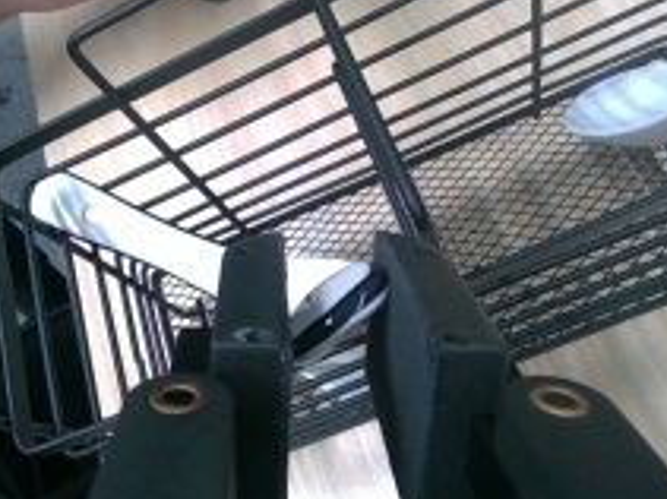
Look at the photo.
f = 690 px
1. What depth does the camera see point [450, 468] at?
3 in.
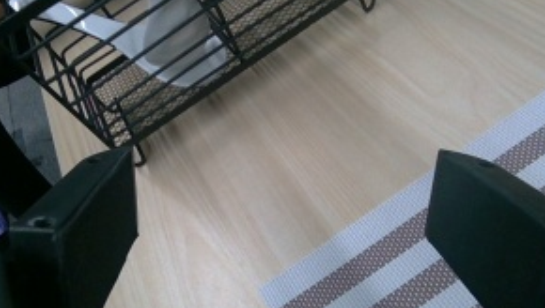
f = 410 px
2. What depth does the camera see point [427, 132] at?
9 in.
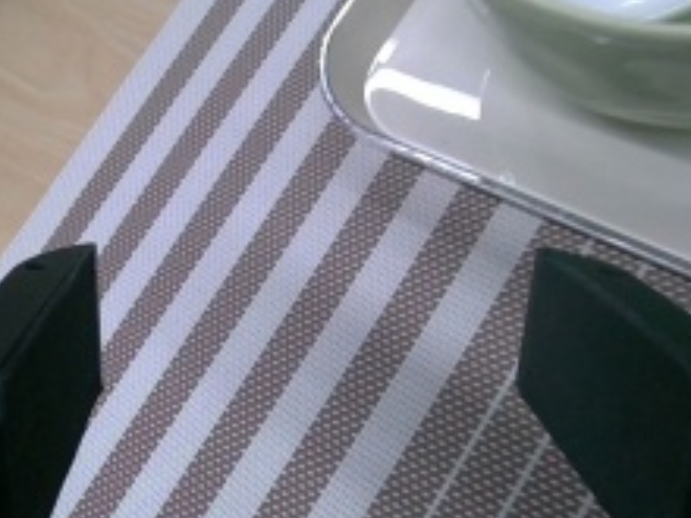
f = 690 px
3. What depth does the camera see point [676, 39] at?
4 in.
